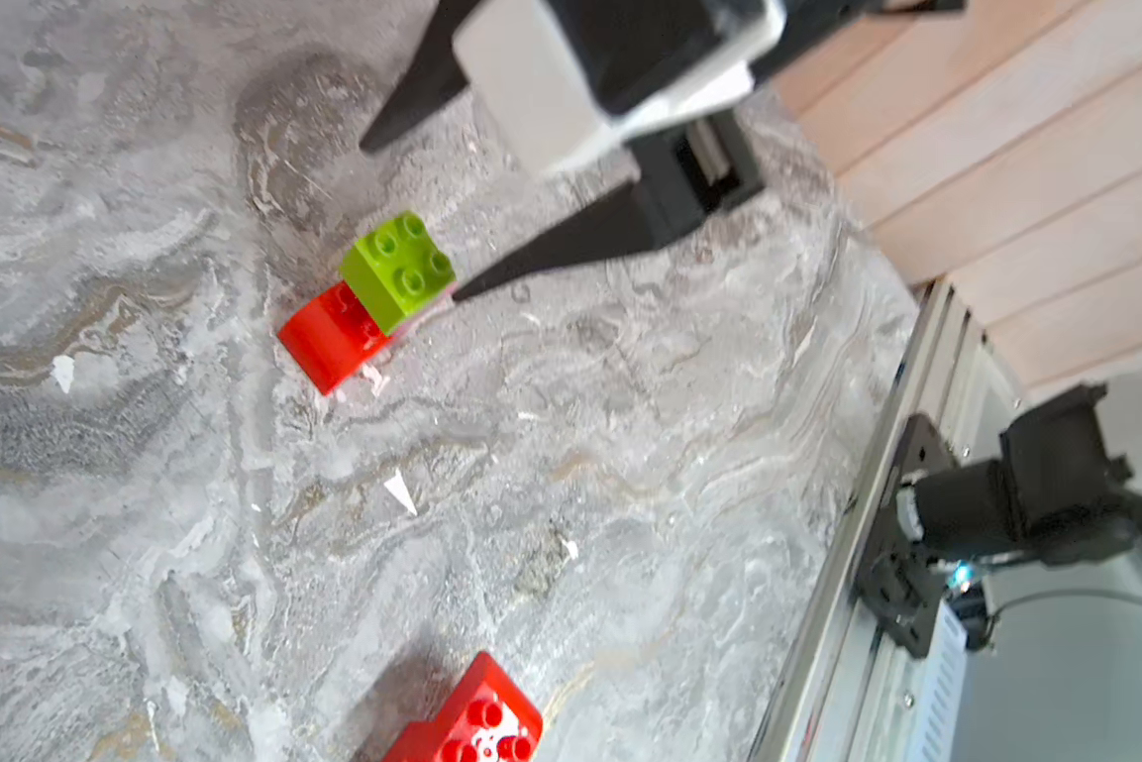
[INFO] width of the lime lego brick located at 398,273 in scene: 4 centimetres
